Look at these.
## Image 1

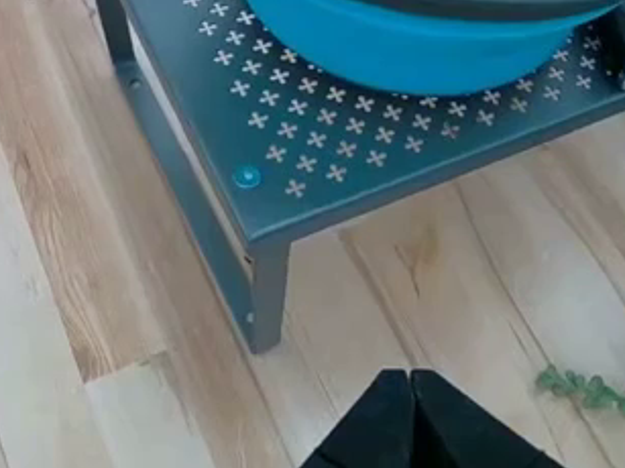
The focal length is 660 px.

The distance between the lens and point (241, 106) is 9.9 inches.
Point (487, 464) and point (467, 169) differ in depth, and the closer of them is point (487, 464).
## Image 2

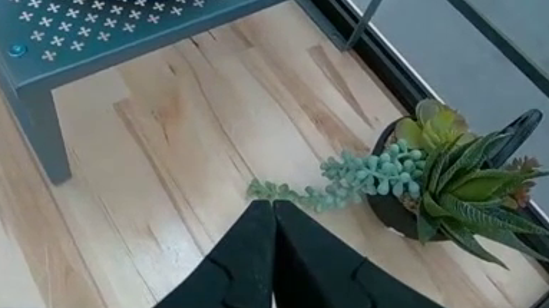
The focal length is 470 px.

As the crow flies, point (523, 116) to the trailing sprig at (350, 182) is 8.1 inches.
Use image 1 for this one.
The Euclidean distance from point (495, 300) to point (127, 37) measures 10.6 inches.
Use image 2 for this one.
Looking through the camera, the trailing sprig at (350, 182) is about 14.0 inches away.
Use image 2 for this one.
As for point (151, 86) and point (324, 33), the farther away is point (324, 33).
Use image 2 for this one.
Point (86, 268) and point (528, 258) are 14.4 inches apart.
